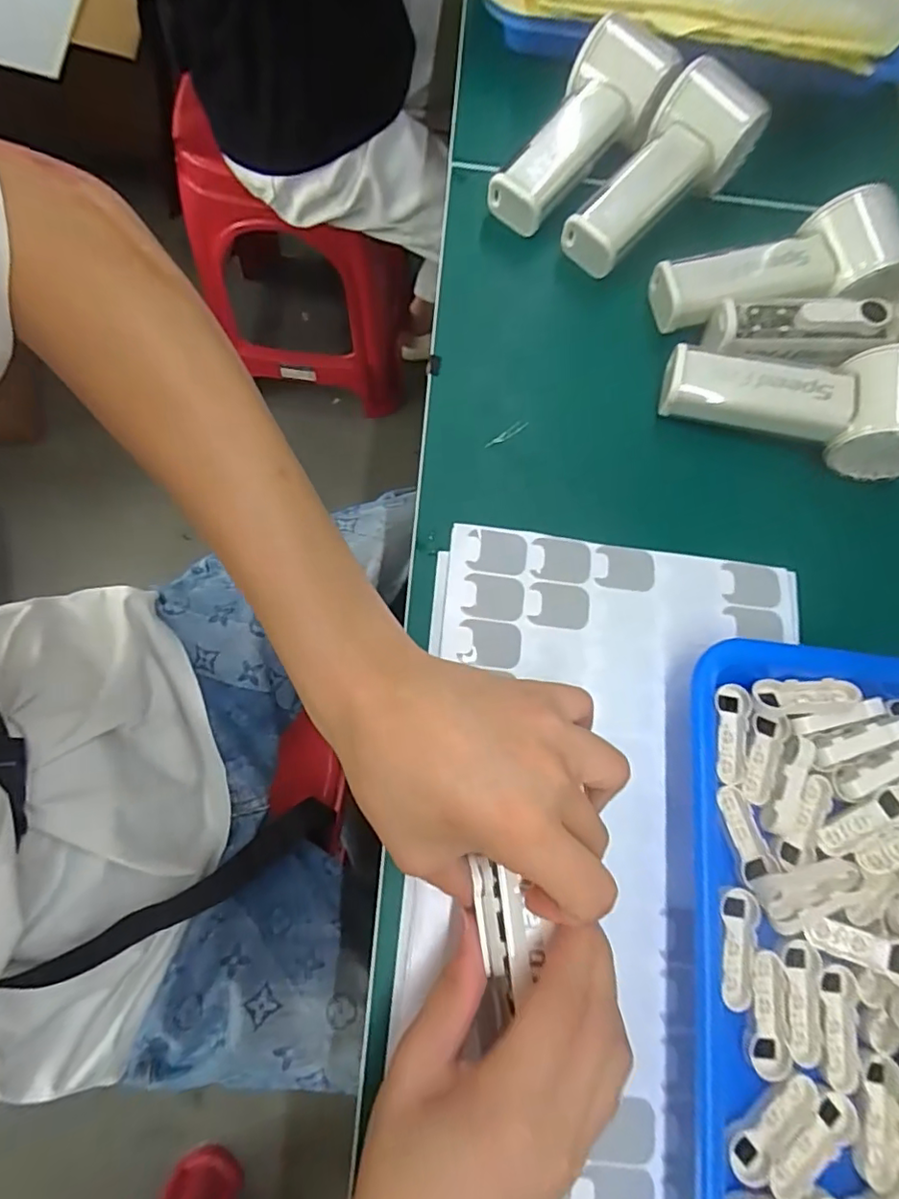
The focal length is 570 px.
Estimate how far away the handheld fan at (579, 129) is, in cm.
38.8
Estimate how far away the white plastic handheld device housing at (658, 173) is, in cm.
38.7
